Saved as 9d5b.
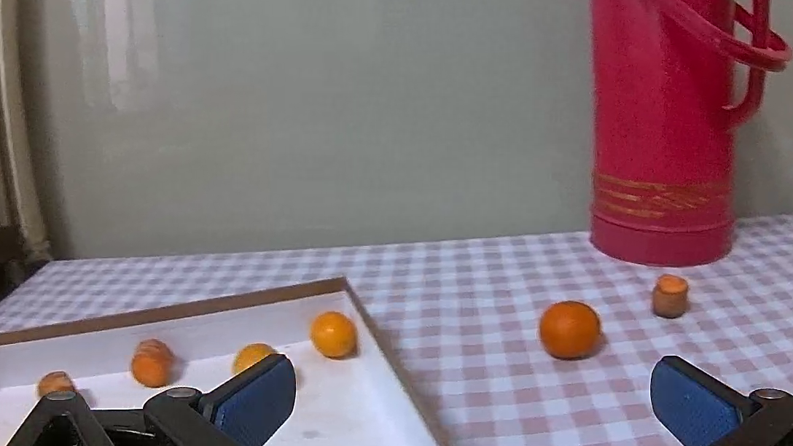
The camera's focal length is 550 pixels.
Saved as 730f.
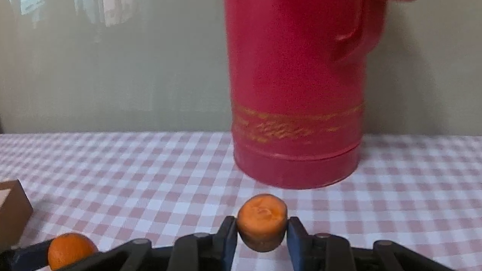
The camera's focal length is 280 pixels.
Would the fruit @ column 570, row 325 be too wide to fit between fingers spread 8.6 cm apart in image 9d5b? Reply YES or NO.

NO.

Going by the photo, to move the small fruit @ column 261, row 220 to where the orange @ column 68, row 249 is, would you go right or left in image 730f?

Left.

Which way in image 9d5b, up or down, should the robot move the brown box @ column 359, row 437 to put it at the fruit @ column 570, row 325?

Up.

